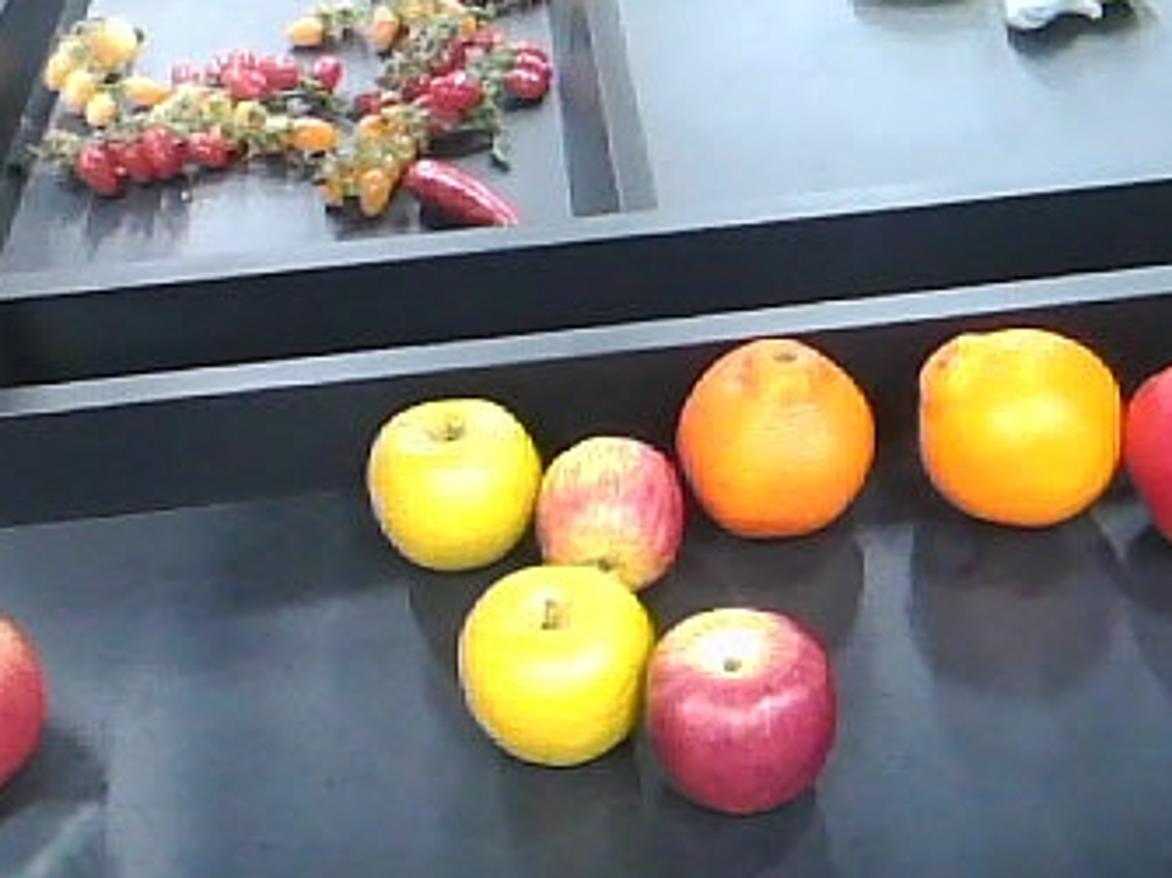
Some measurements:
Determine whether the orange at pixel x=774, y=428 is wider than 4.3 cm. Yes or no?
Answer: yes
Range to the orange at pixel x=774, y=428?
Answer: 76.7 cm
